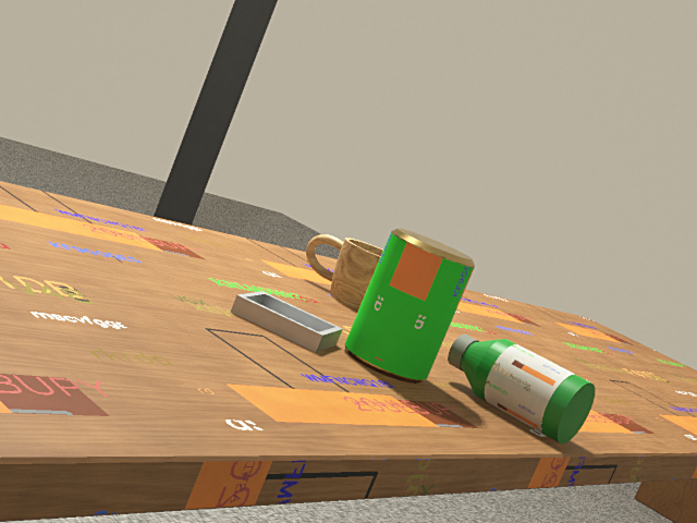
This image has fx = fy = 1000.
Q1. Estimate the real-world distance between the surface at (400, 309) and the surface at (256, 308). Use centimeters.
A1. 11

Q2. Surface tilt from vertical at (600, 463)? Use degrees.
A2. 0

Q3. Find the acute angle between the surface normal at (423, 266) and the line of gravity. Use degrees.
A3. 90

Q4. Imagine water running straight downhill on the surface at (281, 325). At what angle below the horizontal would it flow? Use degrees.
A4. 90

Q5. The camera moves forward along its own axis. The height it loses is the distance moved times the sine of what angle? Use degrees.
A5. 7

